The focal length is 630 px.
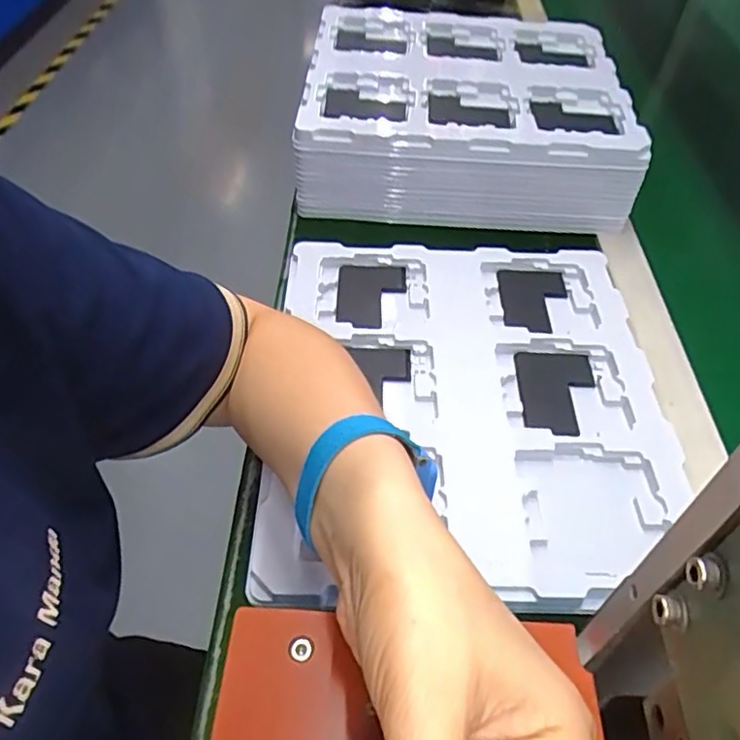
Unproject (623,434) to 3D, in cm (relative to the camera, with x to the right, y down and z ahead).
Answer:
(17.6, 4.5, 43.6)

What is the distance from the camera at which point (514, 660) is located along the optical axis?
0.592 ft

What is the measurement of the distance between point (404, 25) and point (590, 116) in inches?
10.30

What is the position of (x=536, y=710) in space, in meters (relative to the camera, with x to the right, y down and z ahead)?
(0.047, 0.095, 0.174)

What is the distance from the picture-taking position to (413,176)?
58.5 centimetres

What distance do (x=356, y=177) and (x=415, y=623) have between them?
19.32 inches

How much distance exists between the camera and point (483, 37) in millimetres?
725

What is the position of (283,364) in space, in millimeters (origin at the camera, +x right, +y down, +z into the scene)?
(-49, -3, 353)

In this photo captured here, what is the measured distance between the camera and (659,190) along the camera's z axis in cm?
83.4

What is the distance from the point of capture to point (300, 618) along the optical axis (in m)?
0.25

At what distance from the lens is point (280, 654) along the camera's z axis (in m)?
0.24

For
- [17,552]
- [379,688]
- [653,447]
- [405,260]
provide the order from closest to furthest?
[379,688] < [17,552] < [653,447] < [405,260]

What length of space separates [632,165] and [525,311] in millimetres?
165

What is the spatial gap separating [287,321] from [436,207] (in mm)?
283

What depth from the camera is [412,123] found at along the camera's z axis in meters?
0.58

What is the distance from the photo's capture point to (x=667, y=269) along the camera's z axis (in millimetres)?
901

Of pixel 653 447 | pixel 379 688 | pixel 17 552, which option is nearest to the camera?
pixel 379 688

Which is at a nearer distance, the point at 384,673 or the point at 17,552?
the point at 384,673

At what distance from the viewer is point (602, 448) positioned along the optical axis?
42.5cm

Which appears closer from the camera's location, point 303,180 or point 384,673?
point 384,673

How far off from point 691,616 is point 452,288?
38.0 cm

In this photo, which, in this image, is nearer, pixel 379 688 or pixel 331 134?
pixel 379 688

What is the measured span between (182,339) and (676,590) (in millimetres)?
234
